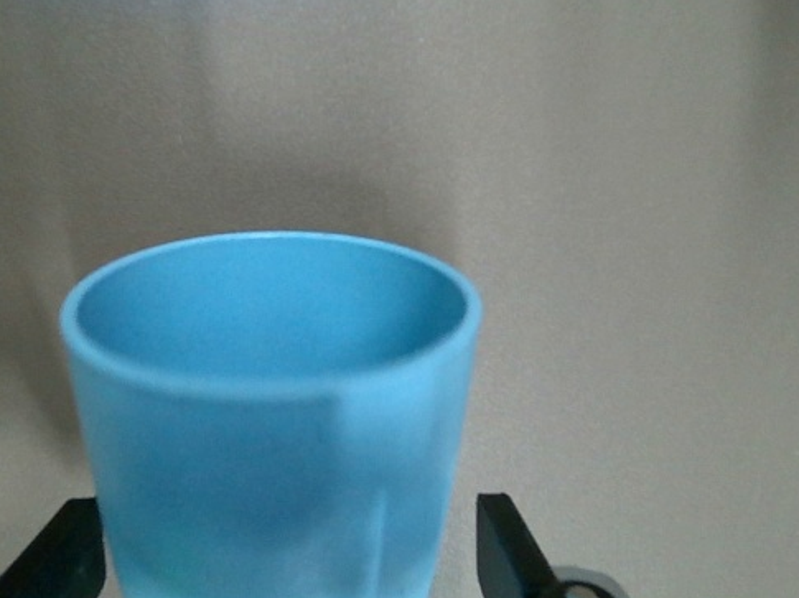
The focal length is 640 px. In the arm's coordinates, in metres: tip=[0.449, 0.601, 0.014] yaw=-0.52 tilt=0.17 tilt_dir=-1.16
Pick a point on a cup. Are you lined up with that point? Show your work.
Cup: at (272, 439)
Spot straight below the gripper: (291, 508)
Gap right in the picture: about -0.007 m
Gap up in the picture: about 0.046 m
Picture right, in the arm's axes = (cos(yaw), sin(yaw)) = (cos(-0.52), sin(-0.52)) = (0.868, -0.497)
Picture up, in the arm's axes = (-sin(yaw), cos(yaw)) = (0.497, 0.868)
Move = gap right * picture right + gap up * picture up = -0.007 * (0.868, -0.497) + 0.046 * (0.497, 0.868) = (0.017, 0.043) m
Goal = tip + move = (0.449, 0.601) + (0.017, 0.043) = (0.466, 0.644) m
Distance to move = sqrt(0.017^2 + 0.043^2) = 0.046 m
Lined up (within 0.02 m)? 0.046 >= 0.02, so no
